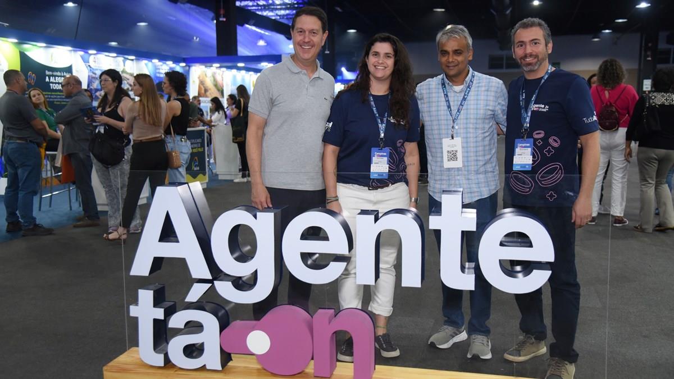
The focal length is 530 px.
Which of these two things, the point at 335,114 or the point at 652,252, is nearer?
the point at 335,114

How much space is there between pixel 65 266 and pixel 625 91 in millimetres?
4896

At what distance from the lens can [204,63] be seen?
10883mm

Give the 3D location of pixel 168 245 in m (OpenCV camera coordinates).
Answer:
(-0.59, 0.20, 1.85)

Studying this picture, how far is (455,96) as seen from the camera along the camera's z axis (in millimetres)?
2178

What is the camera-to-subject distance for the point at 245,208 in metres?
1.89

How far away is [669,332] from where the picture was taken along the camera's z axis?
2582mm

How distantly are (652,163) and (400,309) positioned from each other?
3.70m

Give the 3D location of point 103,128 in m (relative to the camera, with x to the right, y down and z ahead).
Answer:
(-1.94, -0.50, 4.37)

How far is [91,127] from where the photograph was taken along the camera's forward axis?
202 inches

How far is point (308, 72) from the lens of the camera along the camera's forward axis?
2.19 m

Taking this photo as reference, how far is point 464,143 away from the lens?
2145 mm

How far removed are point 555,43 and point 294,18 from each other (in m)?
20.5

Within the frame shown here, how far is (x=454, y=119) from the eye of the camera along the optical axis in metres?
2.16

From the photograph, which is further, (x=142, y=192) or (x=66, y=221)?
(x=66, y=221)

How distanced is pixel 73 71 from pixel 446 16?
1200 centimetres

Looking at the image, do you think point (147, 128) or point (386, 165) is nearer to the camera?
point (386, 165)

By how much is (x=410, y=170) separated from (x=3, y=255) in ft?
12.0

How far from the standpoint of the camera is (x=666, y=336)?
100.0 inches

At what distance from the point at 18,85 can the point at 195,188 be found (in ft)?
12.7

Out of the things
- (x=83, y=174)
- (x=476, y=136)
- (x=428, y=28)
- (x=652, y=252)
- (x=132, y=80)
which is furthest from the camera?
(x=428, y=28)

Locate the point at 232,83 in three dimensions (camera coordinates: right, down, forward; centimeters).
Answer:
(-234, -236, 1177)

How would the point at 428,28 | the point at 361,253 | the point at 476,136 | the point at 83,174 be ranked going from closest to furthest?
the point at 361,253 → the point at 476,136 → the point at 83,174 → the point at 428,28
